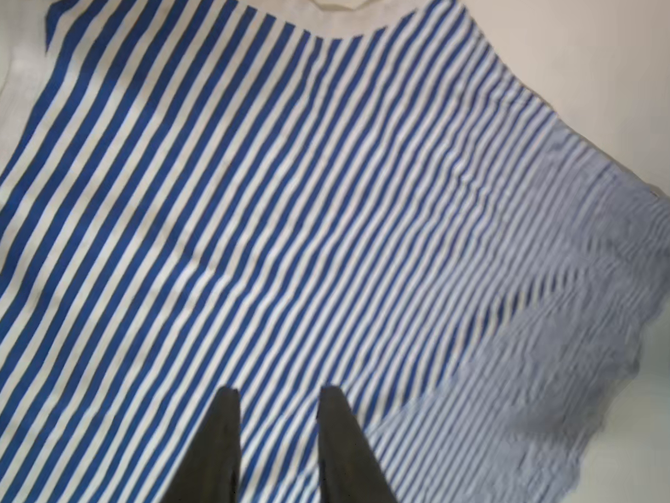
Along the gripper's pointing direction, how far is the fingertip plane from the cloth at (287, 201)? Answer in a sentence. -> The gripper's remaining advance to be level with the cloth at (287, 201) is 118 mm.
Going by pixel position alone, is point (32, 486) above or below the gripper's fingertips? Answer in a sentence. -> Point (32, 486) appears below the gripper's fingertips in the image.
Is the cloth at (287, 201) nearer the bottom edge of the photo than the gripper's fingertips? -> No.
